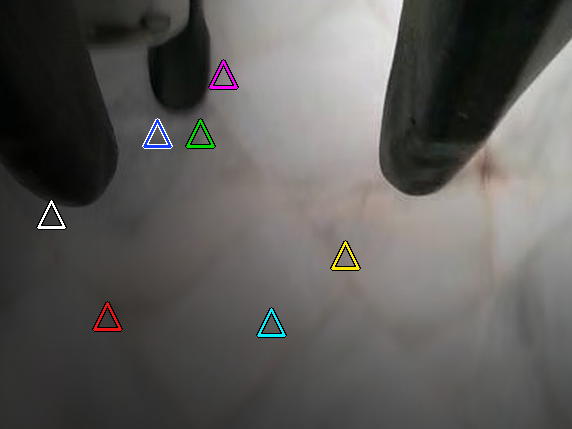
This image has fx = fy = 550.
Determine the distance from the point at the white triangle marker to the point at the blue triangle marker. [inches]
around 6 inches
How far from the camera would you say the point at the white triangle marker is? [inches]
around 25 inches
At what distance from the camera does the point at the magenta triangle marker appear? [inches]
around 25 inches
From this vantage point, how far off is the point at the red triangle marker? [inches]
around 25 inches
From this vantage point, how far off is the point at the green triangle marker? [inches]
around 25 inches
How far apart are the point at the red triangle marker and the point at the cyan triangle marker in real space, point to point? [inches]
around 8 inches
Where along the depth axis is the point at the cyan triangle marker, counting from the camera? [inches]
around 26 inches
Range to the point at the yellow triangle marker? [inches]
around 26 inches
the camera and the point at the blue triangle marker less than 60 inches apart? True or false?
true
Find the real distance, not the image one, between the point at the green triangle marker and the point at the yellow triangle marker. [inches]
around 9 inches
